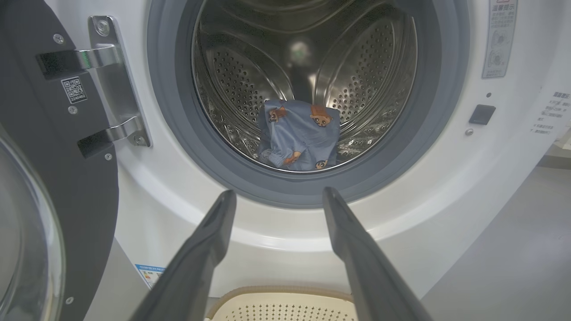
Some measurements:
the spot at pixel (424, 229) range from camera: 0.32 m
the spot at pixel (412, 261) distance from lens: 0.37 m
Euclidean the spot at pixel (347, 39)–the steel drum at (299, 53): 0.12 m
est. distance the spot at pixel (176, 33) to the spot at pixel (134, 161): 0.18 m
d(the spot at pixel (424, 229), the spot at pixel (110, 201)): 0.42 m
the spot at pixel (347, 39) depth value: 0.53 m
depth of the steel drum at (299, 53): 0.54 m
